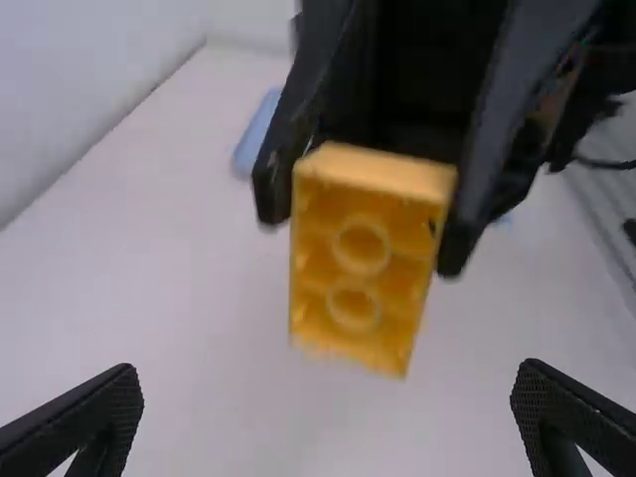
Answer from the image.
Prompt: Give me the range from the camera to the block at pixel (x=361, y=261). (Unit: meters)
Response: around 0.074 meters

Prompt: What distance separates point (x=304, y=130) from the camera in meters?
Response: around 0.077 meters

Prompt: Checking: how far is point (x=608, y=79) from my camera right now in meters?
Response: around 0.119 meters

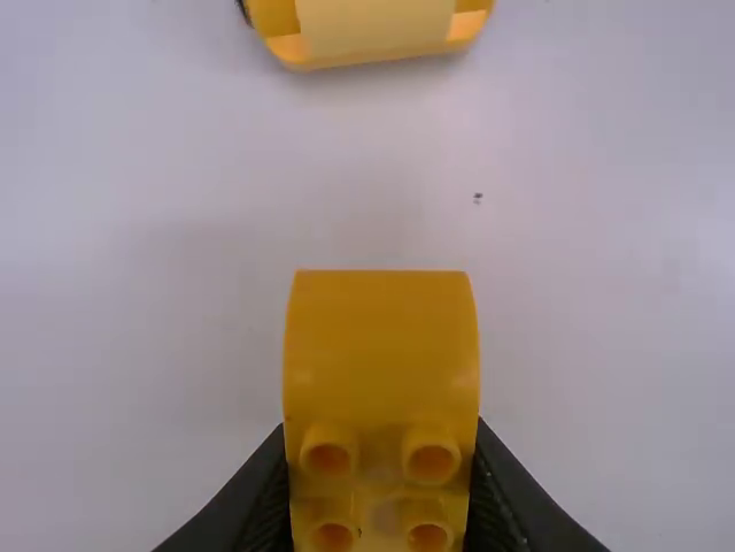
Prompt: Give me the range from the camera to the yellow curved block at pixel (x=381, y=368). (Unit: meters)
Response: around 0.072 meters

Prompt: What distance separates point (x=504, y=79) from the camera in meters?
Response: around 0.122 meters

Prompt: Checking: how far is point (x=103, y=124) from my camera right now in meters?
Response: around 0.125 meters

